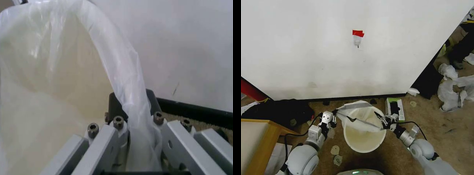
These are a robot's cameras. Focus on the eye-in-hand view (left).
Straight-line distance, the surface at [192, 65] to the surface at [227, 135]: 19.3 cm.
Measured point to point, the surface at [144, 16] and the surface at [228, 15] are 19.9 cm apart.
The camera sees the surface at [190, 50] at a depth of 35.6 cm.
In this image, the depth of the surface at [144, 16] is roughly 38.8 cm.
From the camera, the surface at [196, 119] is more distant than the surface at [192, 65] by 7.1 cm.
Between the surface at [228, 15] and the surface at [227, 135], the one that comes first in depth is the surface at [228, 15].
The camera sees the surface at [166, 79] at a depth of 45.2 cm.
